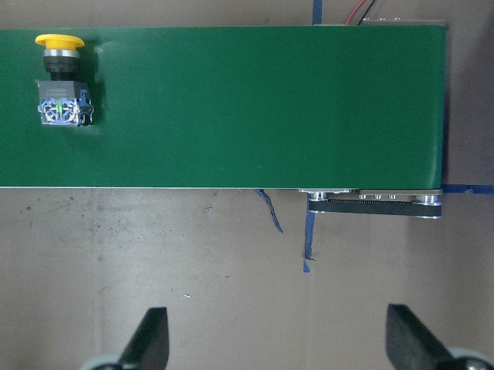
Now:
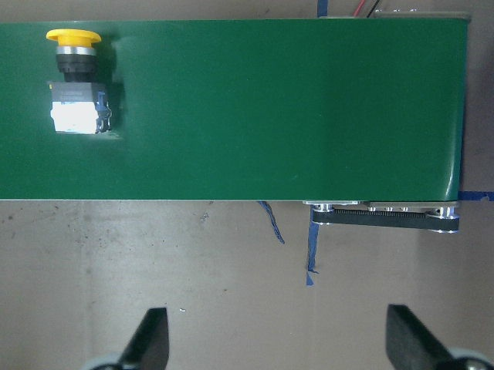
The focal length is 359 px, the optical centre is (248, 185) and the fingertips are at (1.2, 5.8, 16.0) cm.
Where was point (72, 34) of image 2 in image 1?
[58, 38]
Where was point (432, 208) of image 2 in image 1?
[417, 196]
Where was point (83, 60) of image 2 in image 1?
[67, 61]
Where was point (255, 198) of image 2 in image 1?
[253, 186]
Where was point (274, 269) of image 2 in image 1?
[273, 257]
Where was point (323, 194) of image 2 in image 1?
[317, 182]
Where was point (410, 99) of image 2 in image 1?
[396, 99]
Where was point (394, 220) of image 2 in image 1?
[384, 208]
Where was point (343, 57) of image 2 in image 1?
[335, 60]
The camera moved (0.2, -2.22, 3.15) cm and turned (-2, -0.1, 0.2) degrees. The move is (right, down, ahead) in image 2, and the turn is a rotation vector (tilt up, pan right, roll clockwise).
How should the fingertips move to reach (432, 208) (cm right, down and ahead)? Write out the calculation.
Same point in image 1: (417, 196)
Lens distortion: small
With the camera's turn undone = (417, 196) rotated by (2, 0.1, -0.2) degrees = (418, 183)
Parallax in y = 183 − 208 = -25 px
Pixels from centre = 183 − 185 = -2 px
Depth = (focal length × move down − pixels from centre × move ahead) ÷ parallax = (359 × (-2.22) − (-2) × 3.15) ÷ (-25) = (-796.98 − (-6.3)) ÷ (-25) = -790.68 ÷ (-25) = 31.6 cm
Right of the camera = (x − centre x) × depth ÷ focal length = (432 − 248) × 31.6 ÷ 359 = 16.2 cm
Down from the camera = (y − centre y) × depth ÷ focal length = (208 − 185) × 31.6 ÷ 359 = 2.0 cm
From the fingertips = (right, down, depth) − fingertips = (16.2, 2.0, 31.6) − (1.2, 5.8, 16.0) = (15.0, -3.8, 15.6) cm
Would the fingertips close on that exact spot? no
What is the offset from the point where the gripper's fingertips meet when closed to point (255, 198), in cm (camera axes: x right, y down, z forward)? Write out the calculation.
Same point in image 1: (253, 186)
Lens distortion: small
With the camera's turn undone = (253, 186) rotated by (2, 0.1, -0.2) degrees = (254, 173)
Parallax in y = 173 − 198 = -25 px
Pixels from centre = 173 − 185 = -12 px
Depth = (focal length × move down − pixels from centre × move ahead) ÷ parallax = (359 × (-2.22) − (-12) × 3.15) ÷ (-25) = (-796.98 − (-37.8)) ÷ (-25) = -759.18 ÷ (-25) = 30.4 cm
Right of the camera = (x − centre x) × depth ÷ focal length = (255 − 248) × 30.4 ÷ 359 = 0.6 cm
Down from the camera = (y − centre y) × depth ÷ focal length = (198 − 185) × 30.4 ÷ 359 = 1.1 cm
From the fingertips = (right, down, depth) − fingertips = (0.6, 1.1, 30.4) − (1.2, 5.8, 16.0) = (-0.6, -4.7, 14.4) cm
Would the fingertips close on that exact spot? no
